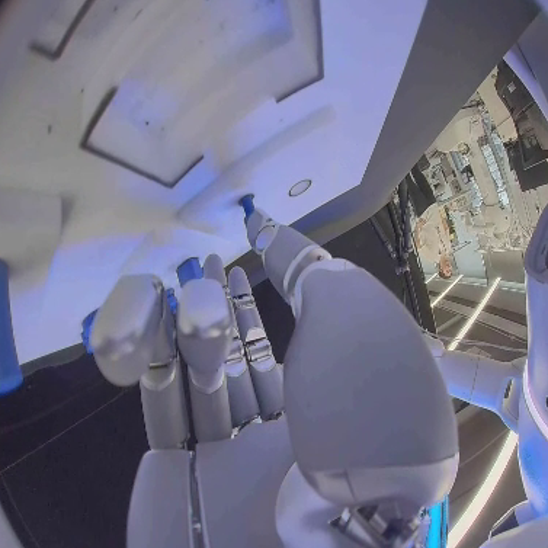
- Please tell me the depth of pixel x=317, y=228 as seen from the camera. Answer in centimeters. Round it. Answer in a sentence.
- The depth at pixel x=317, y=228 is 38 cm.
- What depth would a depth sensor at the camera report for pixel x=455, y=186, in centimeters? Round it. Answer in a sentence.
- In camera coordinates, pixel x=455, y=186 has a depth of 221 cm.
- Distance from pixel x=339, y=236 to pixel x=163, y=253, in centimeters? Round it. Answer in a sentence.
- The Euclidean distance from pixel x=163, y=253 to pixel x=339, y=236 measures 59 cm.
- If you measured straight from pixel x=157, y=109 to pixel x=441, y=172 with a ruler, what would you get, in centimeters? Round it. Answer in a sentence.
- The estimated distance from pixel x=441, y=172 to pixel x=157, y=109 is 370 cm.
- Say whether pixel x=339, y=236 is located less than 30 cm from the camera that shot this. Write 1 for yes and 0 for no.
- 0
- Please give distance of pixel x=317, y=228 from pixel x=249, y=191. Answer in centimeters. Round it. Answer in a sentence.
- The actual distance between pixel x=317, y=228 and pixel x=249, y=191 is close to 26 cm.
